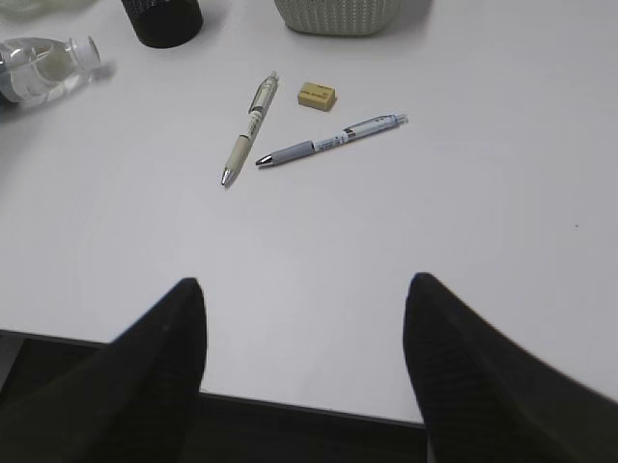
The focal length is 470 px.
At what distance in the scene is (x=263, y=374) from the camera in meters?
0.322

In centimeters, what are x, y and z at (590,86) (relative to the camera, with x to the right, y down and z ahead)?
(25.6, -11.6, 43.8)

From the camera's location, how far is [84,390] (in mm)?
73

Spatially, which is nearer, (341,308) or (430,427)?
(430,427)

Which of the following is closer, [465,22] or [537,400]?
[537,400]

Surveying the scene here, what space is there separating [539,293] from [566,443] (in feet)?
1.013

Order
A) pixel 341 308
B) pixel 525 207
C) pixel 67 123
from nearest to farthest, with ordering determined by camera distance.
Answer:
pixel 341 308 → pixel 525 207 → pixel 67 123

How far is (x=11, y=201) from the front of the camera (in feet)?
1.399

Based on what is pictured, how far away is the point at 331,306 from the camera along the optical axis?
0.344 m

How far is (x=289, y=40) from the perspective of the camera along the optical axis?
516 millimetres

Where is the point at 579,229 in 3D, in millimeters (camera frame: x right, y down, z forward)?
(203, 12, 360)

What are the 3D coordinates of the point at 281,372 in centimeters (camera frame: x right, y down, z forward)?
(-2.0, 10.8, 32.1)

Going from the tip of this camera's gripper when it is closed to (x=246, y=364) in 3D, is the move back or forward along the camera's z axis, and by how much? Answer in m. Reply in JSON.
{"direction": "forward", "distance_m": 0.205}

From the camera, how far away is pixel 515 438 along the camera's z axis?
0.064 metres

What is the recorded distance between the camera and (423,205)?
0.383 meters

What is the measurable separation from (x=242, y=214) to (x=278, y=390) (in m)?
0.145

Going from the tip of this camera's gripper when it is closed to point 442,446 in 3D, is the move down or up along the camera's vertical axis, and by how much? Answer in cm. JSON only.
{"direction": "down", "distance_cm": 2.2}

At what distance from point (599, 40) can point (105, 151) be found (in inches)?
19.32

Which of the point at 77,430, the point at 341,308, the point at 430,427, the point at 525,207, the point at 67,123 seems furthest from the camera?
the point at 67,123

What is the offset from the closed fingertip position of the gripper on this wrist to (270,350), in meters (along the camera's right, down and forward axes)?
(-0.027, 0.070, 0.209)

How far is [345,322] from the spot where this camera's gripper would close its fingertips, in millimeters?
223

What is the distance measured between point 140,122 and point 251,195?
0.150 m

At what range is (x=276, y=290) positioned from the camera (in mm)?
354

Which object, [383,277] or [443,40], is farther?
[443,40]

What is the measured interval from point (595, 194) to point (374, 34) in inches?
10.64

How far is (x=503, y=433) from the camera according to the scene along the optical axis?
0.067 m

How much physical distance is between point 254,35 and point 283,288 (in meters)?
0.309
